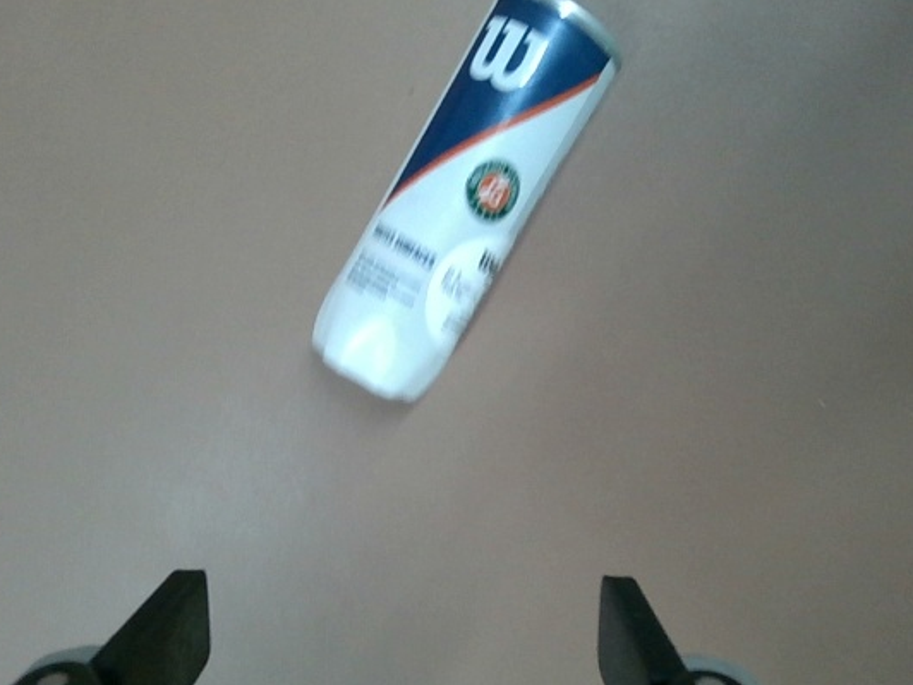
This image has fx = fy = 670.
camera depth of the can at 541,62:
316 mm
the can at 541,62 lateral position vs fingertips:
55 mm to the right
